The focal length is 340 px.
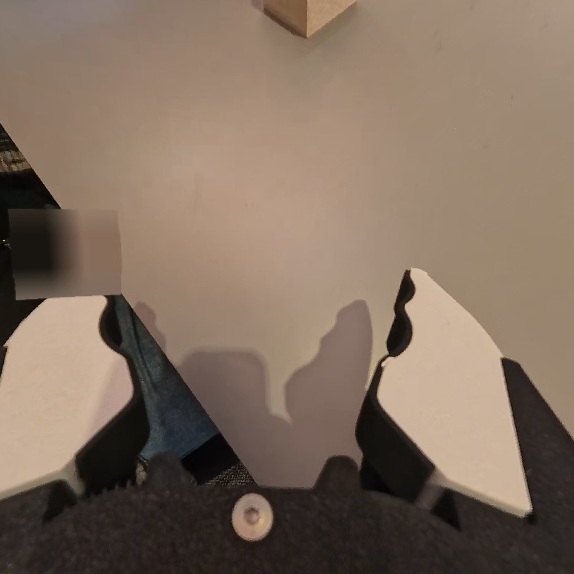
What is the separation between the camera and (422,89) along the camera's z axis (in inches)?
9.23

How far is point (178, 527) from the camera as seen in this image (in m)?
0.047

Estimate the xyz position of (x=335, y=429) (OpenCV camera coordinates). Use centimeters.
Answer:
(2.3, 7.2, 17.5)

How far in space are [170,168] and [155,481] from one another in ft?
0.701

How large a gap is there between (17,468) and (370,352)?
0.159 meters

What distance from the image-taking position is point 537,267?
196mm

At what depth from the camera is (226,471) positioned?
42.3cm

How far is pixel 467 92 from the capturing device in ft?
0.760

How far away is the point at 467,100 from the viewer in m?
0.230

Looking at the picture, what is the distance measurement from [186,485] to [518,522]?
0.173 ft

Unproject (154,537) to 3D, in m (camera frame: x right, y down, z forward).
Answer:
(-0.019, 0.035, 0.045)

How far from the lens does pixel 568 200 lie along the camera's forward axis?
207 millimetres

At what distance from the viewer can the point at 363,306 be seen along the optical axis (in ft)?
0.635

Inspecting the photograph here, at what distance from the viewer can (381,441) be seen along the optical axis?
72mm

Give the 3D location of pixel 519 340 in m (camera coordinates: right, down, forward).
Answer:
(0.117, 0.027, 0.185)
